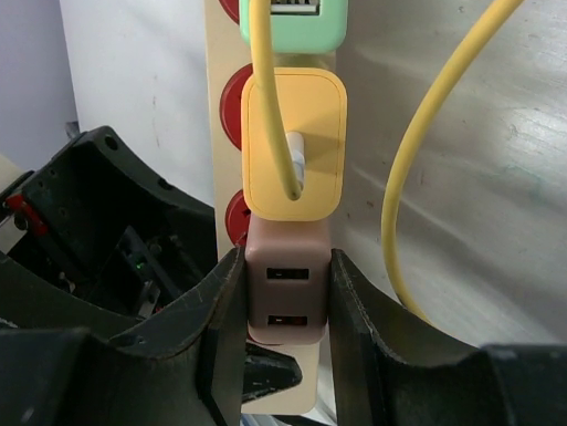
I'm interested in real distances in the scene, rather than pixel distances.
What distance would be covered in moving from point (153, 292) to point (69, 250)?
5.1cm

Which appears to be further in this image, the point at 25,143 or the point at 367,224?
the point at 25,143

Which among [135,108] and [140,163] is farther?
[135,108]

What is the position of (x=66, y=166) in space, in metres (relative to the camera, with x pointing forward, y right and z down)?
(0.198, -0.098, -0.021)

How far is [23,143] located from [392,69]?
0.58 m

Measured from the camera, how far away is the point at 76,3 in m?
0.44

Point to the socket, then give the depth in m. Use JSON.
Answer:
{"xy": [212, 47], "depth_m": 0.148}

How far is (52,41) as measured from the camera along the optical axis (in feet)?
1.75

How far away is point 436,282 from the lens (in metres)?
0.17

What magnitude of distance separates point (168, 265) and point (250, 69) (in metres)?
0.12

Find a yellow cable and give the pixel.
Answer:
[436, 94]

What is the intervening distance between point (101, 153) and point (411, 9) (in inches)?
5.74

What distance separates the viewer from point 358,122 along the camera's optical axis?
0.17 meters

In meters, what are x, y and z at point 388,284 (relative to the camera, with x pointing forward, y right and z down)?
(0.187, 0.045, 0.031)

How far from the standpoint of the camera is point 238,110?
154mm

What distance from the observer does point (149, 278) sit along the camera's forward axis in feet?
0.73

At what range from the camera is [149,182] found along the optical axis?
21.4 centimetres

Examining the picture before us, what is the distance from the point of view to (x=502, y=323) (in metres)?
0.15
